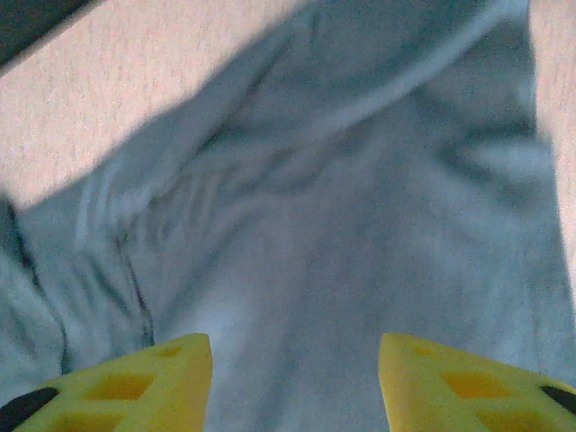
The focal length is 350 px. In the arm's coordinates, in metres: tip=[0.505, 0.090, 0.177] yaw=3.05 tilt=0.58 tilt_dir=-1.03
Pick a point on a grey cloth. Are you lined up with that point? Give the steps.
Grey cloth: pixel (351, 189)
Where the gripper would land: (378, 268)
Gap right in the picture ~ -0.018 m
Gap up in the picture ~ 0.056 m
Picture right, in the arm's axes = (cos(yaw), sin(yaw)) = (cos(3.05), sin(3.05)) = (-0.996, 0.091)
Picture up, in the arm's axes = (-sin(yaw), cos(yaw)) = (-0.091, -0.996)
Move = gap right * picture right + gap up * picture up = -0.018 * (-0.996, 0.091) + 0.056 * (-0.091, -0.996) = (0.013, -0.057) m
New position = tip + move = (0.505, 0.090) + (0.013, -0.057) = (0.518, 0.033) m
Distance to move = sqrt(0.013**2 + (-0.057)**2) = 0.058 m
Lined up (within 0.02 m)? 0.058 >= 0.02, so no
